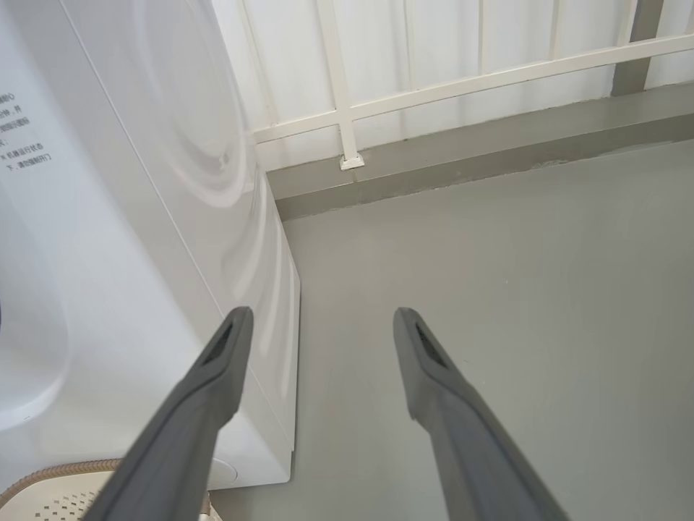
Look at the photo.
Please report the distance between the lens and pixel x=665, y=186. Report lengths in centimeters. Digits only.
91.0
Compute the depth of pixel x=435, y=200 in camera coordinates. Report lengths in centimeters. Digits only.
107.5
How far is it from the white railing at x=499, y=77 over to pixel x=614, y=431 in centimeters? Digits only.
101.6
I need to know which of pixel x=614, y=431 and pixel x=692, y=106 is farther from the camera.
pixel x=692, y=106
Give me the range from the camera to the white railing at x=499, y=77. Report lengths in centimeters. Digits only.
113.3
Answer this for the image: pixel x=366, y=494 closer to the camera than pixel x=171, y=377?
No.
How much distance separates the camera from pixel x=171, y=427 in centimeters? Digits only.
6.4
